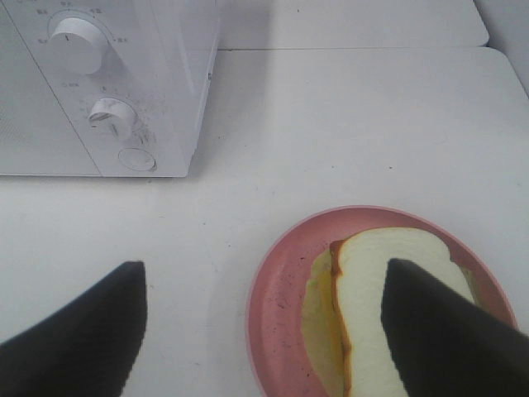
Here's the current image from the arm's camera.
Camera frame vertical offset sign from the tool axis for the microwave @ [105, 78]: up
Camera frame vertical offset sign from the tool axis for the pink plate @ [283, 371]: down
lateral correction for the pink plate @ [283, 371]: right
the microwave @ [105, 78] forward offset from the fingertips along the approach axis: 244 mm
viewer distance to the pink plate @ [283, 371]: 324 mm
